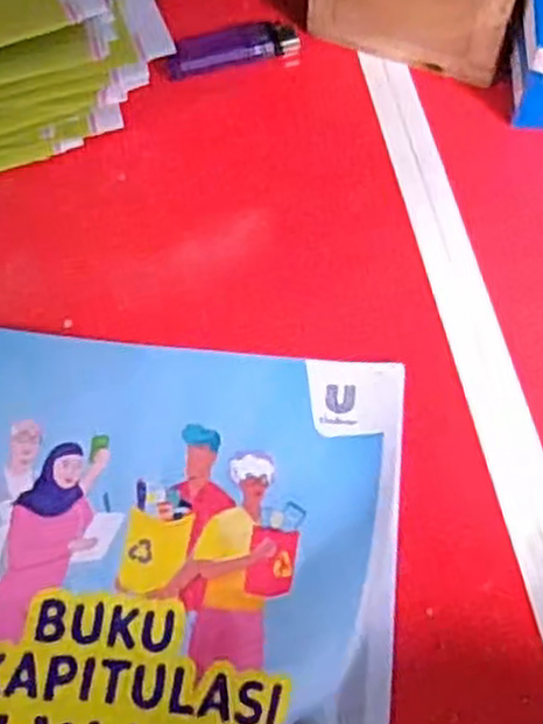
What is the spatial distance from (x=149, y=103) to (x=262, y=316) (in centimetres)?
14.9

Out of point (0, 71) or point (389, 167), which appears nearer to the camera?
point (0, 71)

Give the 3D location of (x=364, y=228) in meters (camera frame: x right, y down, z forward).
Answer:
(0.050, -0.073, 0.447)

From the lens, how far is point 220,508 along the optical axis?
38.1 centimetres

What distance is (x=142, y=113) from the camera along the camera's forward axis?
471 millimetres

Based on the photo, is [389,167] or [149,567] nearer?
[149,567]

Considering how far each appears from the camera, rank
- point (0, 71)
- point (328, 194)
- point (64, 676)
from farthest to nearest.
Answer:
1. point (328, 194)
2. point (0, 71)
3. point (64, 676)

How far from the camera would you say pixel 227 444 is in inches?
15.58

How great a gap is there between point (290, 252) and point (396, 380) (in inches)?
3.61

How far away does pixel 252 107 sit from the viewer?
0.481 m

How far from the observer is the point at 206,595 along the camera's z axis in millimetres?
367

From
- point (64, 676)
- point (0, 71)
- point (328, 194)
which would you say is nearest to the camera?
point (64, 676)

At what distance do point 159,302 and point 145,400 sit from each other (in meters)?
0.054

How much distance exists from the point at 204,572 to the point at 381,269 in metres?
0.176

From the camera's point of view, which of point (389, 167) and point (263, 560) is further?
point (389, 167)

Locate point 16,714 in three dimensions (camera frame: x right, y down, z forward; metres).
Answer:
(-0.099, 0.137, 0.351)

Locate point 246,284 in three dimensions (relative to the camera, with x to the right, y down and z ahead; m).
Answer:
(-0.013, -0.041, 0.433)

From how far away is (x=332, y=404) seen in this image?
402mm

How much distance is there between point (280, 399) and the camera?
404mm

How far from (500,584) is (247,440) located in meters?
0.129

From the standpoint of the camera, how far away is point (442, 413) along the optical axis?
0.401 meters

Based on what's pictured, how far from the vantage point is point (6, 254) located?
443 millimetres
